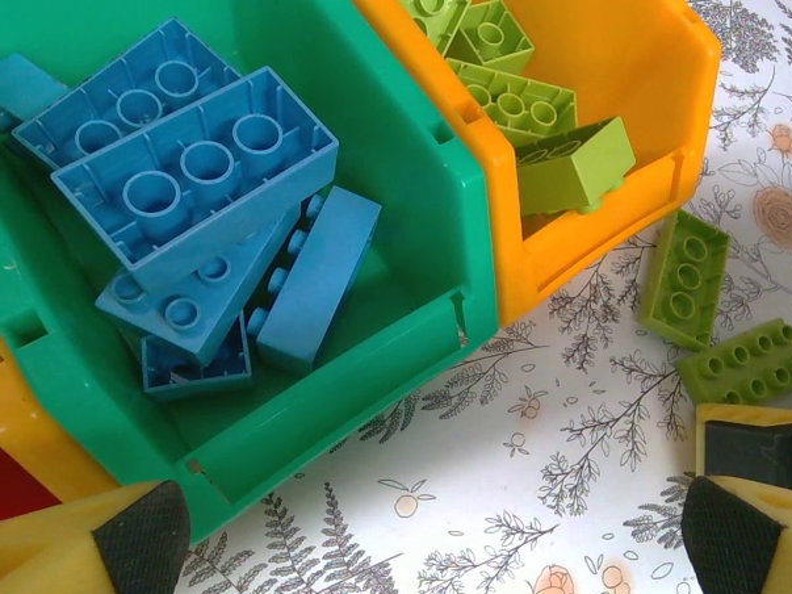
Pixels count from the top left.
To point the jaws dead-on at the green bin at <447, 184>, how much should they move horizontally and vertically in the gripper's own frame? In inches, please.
Right: 0.2in, up: 1.6in

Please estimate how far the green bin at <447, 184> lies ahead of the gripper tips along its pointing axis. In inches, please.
3.2in

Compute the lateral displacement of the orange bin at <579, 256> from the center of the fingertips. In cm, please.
Right: 5.8cm

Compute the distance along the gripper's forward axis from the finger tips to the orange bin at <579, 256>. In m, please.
0.119m

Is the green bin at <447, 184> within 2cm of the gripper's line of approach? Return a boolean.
False

